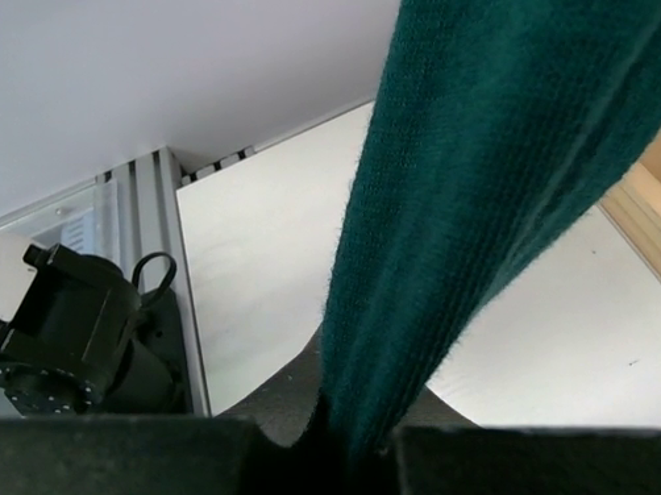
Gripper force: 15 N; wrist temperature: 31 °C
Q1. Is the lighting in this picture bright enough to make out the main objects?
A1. Yes, it's bright enough

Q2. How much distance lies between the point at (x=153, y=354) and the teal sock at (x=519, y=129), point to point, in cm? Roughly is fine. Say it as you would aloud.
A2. thirty-six centimetres

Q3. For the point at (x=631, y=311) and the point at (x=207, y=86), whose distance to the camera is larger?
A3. the point at (x=207, y=86)

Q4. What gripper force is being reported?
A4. 15 N

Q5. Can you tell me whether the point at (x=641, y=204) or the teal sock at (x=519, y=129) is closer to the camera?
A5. the teal sock at (x=519, y=129)

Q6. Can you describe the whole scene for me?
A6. A dark teal knitted fabric stretches up from the bottom middle of the view to the top right, in front of a white surface. On the left there is a black mechanical device with a small loop of cable, next to a silver metal rail. A strip of light wood shows at the right edge, and a plain pale grey surface fills the top left.

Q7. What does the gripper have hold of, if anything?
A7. A piece of dark teal knitted fabric

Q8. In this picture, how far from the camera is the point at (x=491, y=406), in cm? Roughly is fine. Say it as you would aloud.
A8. thirty-two centimetres

